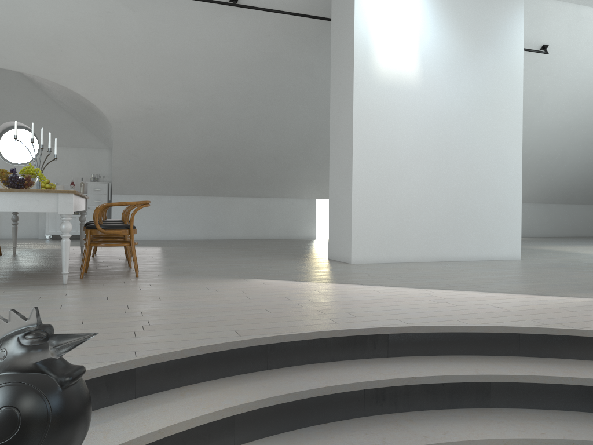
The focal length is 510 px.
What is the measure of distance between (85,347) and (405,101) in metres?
5.21

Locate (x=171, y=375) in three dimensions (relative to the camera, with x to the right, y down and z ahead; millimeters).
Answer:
(-575, 777, 2365)

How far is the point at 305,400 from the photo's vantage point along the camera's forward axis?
2.38 metres

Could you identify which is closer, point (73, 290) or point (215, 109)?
point (73, 290)

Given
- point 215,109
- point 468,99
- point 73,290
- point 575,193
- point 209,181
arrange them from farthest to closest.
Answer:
point 575,193 → point 209,181 → point 215,109 → point 468,99 → point 73,290

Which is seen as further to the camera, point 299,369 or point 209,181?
point 209,181

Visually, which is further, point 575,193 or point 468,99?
point 575,193

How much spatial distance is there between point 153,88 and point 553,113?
8.14m

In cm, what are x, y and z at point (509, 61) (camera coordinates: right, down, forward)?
(297, -204, 717)

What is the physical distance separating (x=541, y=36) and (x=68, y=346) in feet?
31.6

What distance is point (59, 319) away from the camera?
3006 mm

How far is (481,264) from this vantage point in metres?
6.47

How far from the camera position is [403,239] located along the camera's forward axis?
259 inches

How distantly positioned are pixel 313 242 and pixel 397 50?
477cm

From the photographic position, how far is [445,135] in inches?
268

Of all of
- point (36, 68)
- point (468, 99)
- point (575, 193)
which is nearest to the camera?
point (468, 99)

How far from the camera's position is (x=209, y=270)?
5.49 metres

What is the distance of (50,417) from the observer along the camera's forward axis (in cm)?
130

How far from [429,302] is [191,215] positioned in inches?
302

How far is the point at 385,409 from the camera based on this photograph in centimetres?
255

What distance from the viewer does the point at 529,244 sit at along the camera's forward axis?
10736 millimetres

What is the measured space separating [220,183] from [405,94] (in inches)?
198

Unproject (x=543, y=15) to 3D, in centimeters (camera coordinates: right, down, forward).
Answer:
(415, -321, 862)
